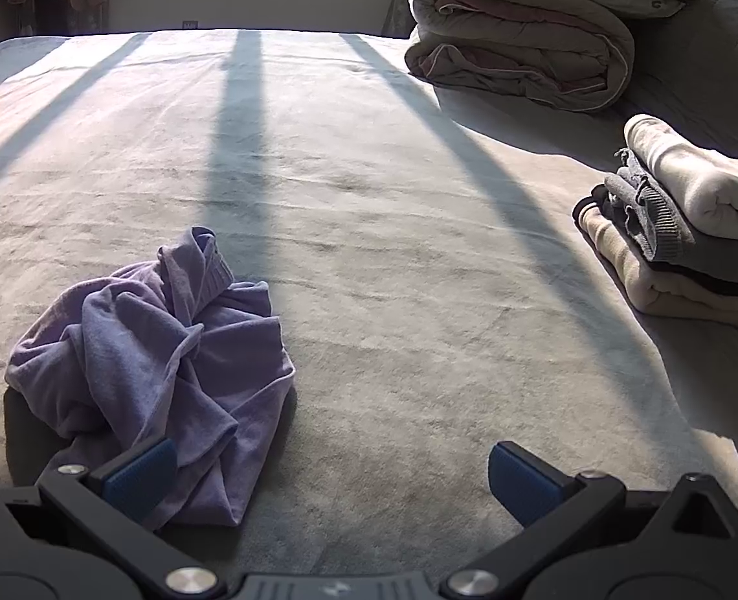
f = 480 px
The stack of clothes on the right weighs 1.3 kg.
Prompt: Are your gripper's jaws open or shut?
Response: Open

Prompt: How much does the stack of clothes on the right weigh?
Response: The stack of clothes on the right weighs 1.3 kg.

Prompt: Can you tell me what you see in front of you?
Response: I see a sunlit bed with a crumpled purple garment on the left, a stack of folded clothes on the right and folded bedding at the back, with my gripper's jaws in the foreground.

Prompt: How far apart, point to point, are the crumpled lilac garment seen at column 161, row 369 and pixel column 300, row 229?
Response: 0.231 meters.

